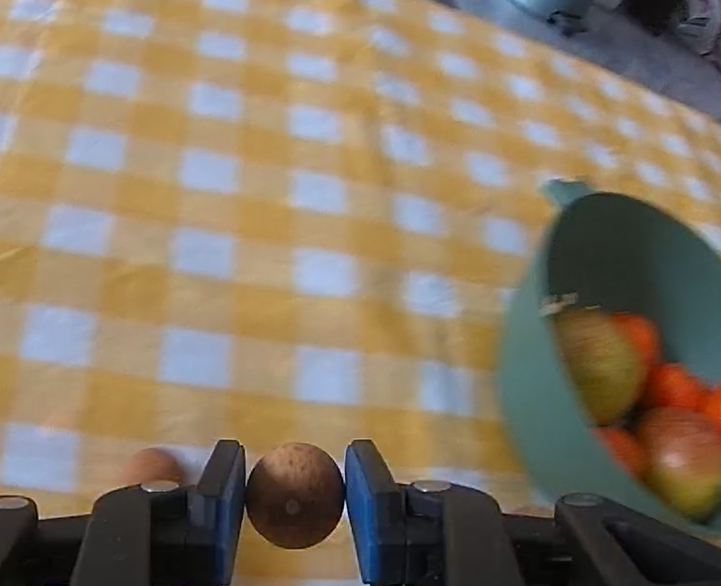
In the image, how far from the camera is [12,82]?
1.129 feet

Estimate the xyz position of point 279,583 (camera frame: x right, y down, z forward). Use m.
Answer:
(-0.032, 0.119, 0.265)

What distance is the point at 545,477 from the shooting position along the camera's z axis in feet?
1.02

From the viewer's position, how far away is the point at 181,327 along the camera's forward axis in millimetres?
310

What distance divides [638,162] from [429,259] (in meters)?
0.28

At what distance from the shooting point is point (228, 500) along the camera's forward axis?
0.11 m

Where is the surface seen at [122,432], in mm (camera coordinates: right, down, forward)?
(-98, 58, 272)

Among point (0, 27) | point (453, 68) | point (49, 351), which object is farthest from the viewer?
point (453, 68)

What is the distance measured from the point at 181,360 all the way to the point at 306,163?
0.498 feet

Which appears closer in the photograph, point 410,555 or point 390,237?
point 410,555

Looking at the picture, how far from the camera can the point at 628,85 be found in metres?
0.65

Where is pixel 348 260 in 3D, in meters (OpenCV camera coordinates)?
(-0.006, -0.017, 0.370)

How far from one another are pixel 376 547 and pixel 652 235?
344 millimetres

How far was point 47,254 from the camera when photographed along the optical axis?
300 millimetres

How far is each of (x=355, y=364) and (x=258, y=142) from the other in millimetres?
145

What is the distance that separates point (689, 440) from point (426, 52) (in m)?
0.35

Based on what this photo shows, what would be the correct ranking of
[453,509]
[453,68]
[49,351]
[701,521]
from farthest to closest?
[453,68] → [701,521] → [49,351] → [453,509]

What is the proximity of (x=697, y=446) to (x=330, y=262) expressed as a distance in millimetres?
216

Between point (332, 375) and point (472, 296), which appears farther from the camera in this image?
point (472, 296)

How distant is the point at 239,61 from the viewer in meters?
0.43

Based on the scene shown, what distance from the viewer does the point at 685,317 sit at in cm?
40.9

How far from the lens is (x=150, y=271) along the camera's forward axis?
318 mm

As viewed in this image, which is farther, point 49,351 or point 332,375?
point 332,375
